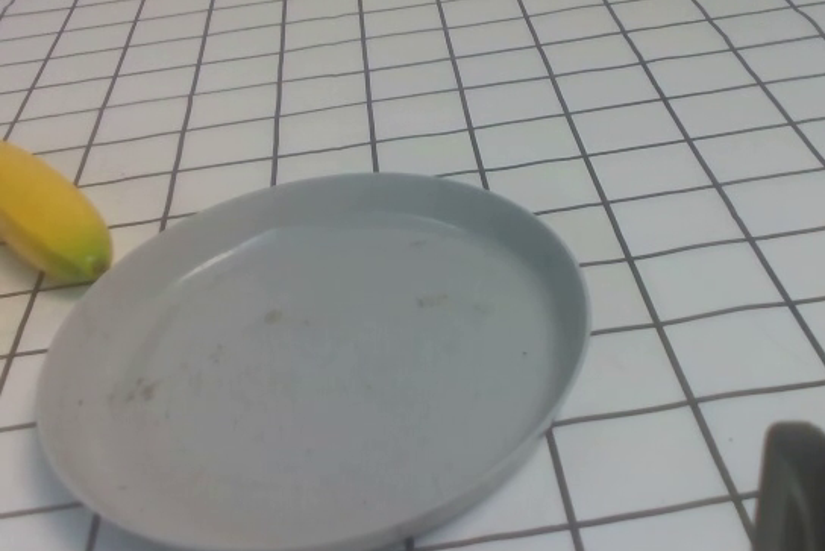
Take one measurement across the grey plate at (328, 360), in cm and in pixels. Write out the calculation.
Actual size ≈ 18.9 cm
Opposite edges: (43, 441), (586, 299)
Size in the image = √((586 − 43)² + (441 − 299)²) = 561 px
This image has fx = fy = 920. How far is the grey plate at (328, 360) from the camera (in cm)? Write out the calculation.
Distance from the camera = focal length × actual size ÷ size in the image = 920 × 18.9 ÷ 561 = 31.0 cm
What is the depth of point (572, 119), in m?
0.463
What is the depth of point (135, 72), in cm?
55.2
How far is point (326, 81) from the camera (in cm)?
51.7
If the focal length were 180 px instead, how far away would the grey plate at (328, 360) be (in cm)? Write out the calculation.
Distance from the camera = focal length × actual size ÷ size in the image = 180 × 18.9 ÷ 561 = 6.1 cm
